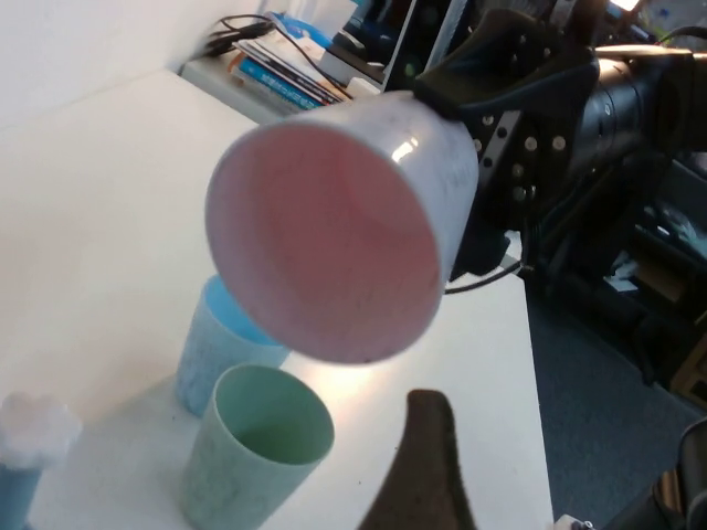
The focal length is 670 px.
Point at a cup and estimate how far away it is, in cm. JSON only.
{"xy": [266, 433], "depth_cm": 44.6}
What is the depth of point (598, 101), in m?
0.316
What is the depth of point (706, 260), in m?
2.560
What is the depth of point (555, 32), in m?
0.263
